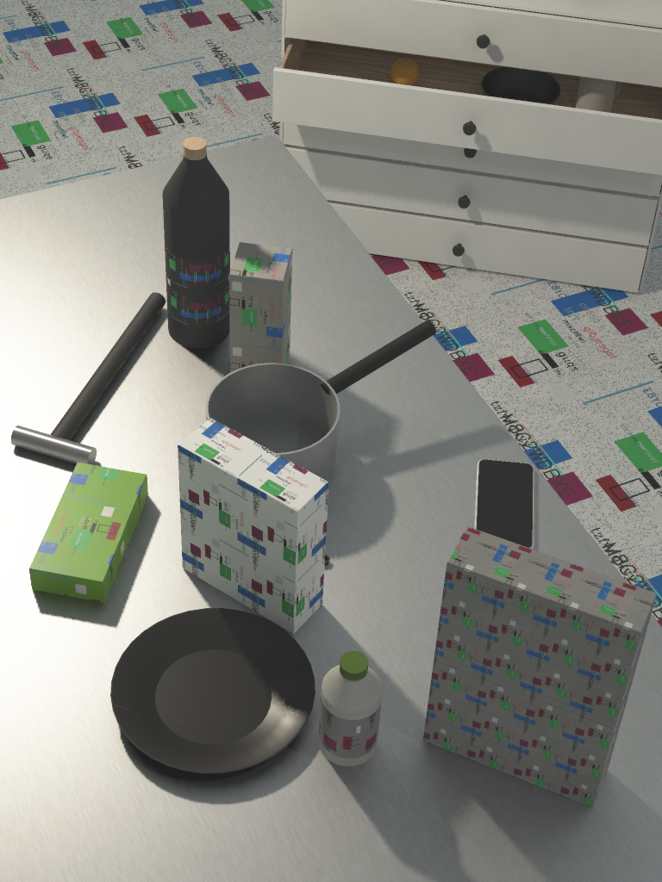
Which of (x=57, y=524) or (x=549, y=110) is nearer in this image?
(x=57, y=524)

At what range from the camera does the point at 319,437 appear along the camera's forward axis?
2.117 meters

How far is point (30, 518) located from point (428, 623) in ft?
1.688

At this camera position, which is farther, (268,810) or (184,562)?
(184,562)

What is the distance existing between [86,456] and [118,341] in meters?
0.226

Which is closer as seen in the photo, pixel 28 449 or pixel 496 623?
pixel 496 623

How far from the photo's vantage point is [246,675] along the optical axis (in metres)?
1.833

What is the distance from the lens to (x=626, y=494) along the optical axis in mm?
3189

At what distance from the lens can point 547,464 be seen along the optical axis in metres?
3.242

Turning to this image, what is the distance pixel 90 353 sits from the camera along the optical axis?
2.225 metres

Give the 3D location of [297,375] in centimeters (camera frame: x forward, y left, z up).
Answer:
(208.7, 4.3, 8.5)

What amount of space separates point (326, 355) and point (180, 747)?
27.01 inches

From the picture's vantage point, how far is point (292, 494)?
175.4 cm

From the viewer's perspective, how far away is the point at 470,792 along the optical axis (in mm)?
1737

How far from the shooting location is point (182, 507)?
6.143ft

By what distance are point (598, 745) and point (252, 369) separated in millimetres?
700

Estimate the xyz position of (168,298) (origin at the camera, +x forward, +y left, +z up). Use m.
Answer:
(2.212, 0.224, 0.197)
